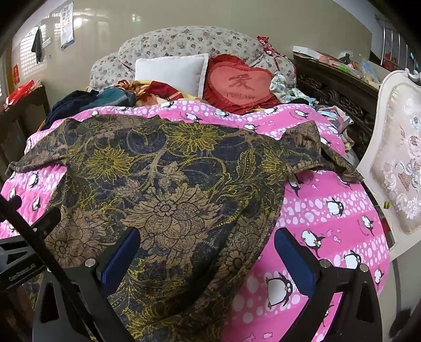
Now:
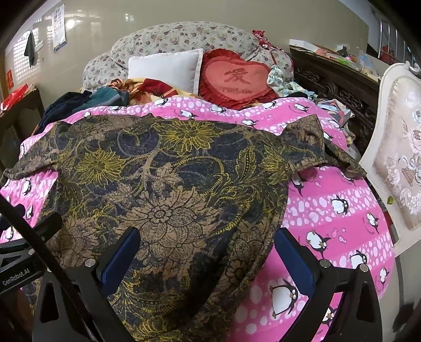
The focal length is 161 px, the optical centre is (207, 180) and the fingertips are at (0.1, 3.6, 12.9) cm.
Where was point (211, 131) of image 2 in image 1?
[215, 134]
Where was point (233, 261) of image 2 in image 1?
[232, 251]
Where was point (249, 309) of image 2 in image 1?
[246, 298]
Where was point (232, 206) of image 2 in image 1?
[232, 203]
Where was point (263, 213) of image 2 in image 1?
[261, 210]
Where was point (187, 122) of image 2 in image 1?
[193, 125]
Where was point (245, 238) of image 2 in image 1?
[243, 231]
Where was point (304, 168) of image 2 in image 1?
[300, 170]
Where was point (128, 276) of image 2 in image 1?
[134, 264]
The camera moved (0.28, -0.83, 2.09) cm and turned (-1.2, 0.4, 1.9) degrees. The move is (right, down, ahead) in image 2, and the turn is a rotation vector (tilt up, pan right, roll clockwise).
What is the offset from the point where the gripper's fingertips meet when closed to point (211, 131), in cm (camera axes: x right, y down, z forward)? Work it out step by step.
In image 1: (215, 134)
Lens distortion: small
Without the rotation = (215, 134) rotated by (1.2, -0.4, -1.9) degrees = (212, 130)
Shift in x = 212 - 211 = 1 px, too small to triangulate
Estimated depth: about 27.5 cm
Right of the camera: about 0.8 cm
Down from the camera: about -8.7 cm
From the fingertips = (right, down, depth) - fingertips = (0.8, -8.7, 27.5) - (0.1, 3.6, 12.9) = (0.7, -12.3, 14.6) cm
Between the fingers? no
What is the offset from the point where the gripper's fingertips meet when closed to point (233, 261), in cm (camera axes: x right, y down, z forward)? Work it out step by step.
In image 1: (232, 251)
Lens distortion: too large to triangulate
Estimated depth: about 15.7 cm
Right of the camera: about 2.8 cm
Down from the camera: about 8.8 cm
From the fingertips = (right, down, depth) - fingertips = (2.8, 8.8, 15.7) - (0.1, 3.6, 12.9) = (2.7, 5.2, 2.8) cm
Between the fingers? no
